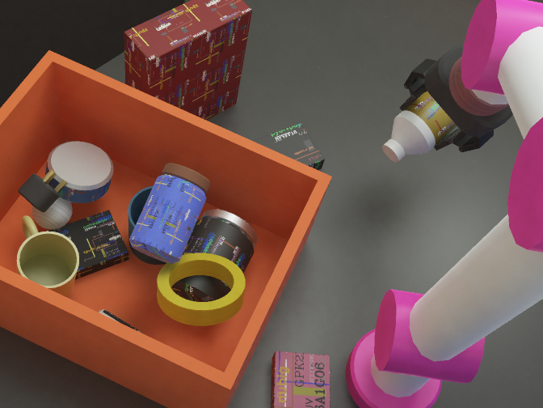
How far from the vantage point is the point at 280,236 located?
1.086 meters

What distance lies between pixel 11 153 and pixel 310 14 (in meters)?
0.591

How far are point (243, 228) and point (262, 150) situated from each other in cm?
10.9

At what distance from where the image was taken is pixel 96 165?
100.4 centimetres

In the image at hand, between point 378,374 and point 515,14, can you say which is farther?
point 378,374

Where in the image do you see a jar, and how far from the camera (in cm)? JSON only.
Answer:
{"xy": [170, 214], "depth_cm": 87.0}

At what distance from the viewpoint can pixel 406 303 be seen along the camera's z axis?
842 mm

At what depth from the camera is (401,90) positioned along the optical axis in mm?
1265

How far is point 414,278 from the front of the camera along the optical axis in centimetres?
108.7

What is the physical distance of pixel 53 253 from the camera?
98.1 centimetres

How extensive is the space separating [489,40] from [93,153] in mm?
542

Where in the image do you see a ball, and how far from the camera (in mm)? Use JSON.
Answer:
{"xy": [53, 214], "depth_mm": 986}

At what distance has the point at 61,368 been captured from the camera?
948 mm

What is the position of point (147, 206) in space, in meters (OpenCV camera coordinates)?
(-0.144, 0.002, 0.883)

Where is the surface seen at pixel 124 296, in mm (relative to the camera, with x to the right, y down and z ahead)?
(-195, 122, 1005)

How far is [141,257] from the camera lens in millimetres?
1028

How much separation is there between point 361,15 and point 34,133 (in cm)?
62.2

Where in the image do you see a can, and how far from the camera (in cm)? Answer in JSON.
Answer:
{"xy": [80, 171], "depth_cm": 98.9}
